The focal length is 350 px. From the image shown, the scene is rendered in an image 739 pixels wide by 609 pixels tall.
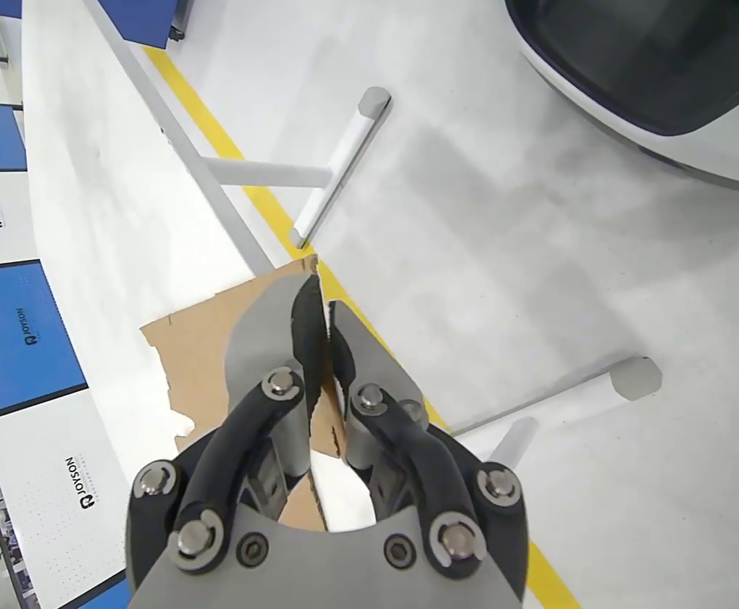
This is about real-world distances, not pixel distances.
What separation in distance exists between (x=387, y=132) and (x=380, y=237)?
0.839 ft

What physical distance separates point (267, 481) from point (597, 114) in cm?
50.9

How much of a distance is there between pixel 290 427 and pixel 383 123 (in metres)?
0.913

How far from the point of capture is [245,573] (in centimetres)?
5.4

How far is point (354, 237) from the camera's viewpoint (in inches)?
38.66

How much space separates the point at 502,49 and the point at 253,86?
30.91 inches

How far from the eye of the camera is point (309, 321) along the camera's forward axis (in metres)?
0.116

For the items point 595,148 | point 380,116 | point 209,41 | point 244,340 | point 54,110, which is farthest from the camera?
point 209,41

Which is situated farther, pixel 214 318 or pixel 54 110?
pixel 54 110

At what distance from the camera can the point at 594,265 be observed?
0.681 meters

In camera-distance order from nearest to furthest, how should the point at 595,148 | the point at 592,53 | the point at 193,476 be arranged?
the point at 193,476, the point at 592,53, the point at 595,148

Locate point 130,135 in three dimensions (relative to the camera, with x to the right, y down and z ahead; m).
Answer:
(-0.168, -0.121, 0.222)

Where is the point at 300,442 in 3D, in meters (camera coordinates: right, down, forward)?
(-0.018, 0.037, 0.089)

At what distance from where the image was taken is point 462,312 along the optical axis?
846mm

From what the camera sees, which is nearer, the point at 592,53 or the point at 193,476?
the point at 193,476

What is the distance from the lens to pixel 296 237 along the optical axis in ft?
3.652

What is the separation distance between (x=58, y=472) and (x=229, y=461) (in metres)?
3.216

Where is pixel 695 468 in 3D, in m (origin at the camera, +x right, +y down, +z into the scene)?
(0.598, 0.298, 0.650)

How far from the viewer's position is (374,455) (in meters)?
0.083

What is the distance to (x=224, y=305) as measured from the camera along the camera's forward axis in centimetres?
17.0

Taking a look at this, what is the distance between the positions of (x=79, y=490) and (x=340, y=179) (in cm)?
286.0

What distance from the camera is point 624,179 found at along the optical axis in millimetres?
628

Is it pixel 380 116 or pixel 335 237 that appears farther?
pixel 335 237
